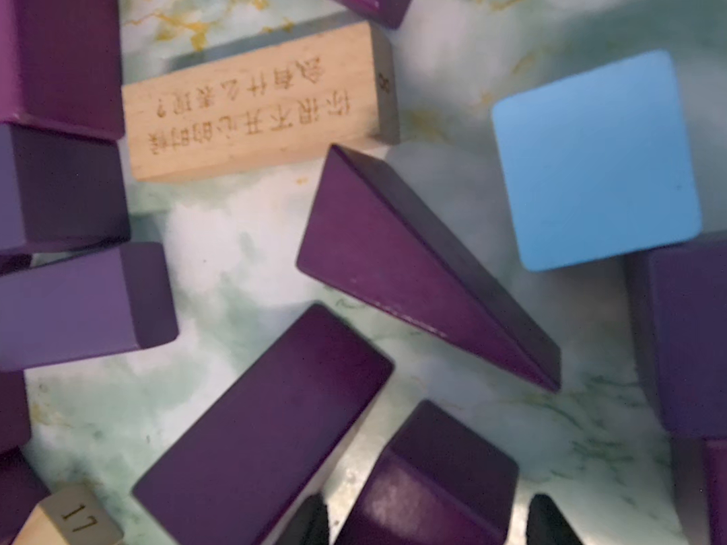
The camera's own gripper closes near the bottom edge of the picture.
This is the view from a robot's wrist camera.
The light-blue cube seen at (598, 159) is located 0.076 metres from the end effector's fingertips.
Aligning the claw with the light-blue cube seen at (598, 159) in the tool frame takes 0.031 metres right and 0.068 metres up.
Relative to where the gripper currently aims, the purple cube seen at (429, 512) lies 0.002 metres right and 0.006 metres up.
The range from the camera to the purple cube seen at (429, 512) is 0.090 metres.
